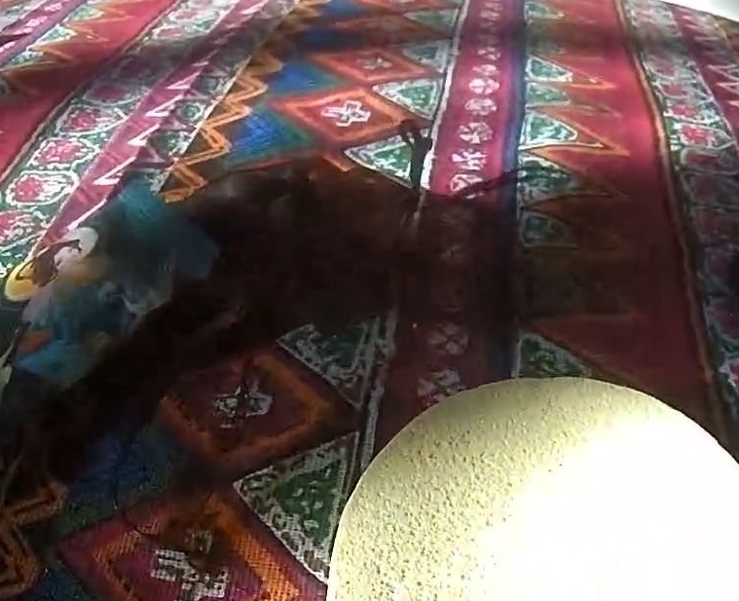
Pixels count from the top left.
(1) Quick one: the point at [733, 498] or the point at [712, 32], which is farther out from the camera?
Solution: point at [712, 32]
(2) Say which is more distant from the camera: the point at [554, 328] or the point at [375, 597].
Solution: point at [554, 328]
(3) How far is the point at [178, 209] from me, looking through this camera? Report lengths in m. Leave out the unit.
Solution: 0.18
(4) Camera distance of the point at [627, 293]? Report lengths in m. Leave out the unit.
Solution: 0.18
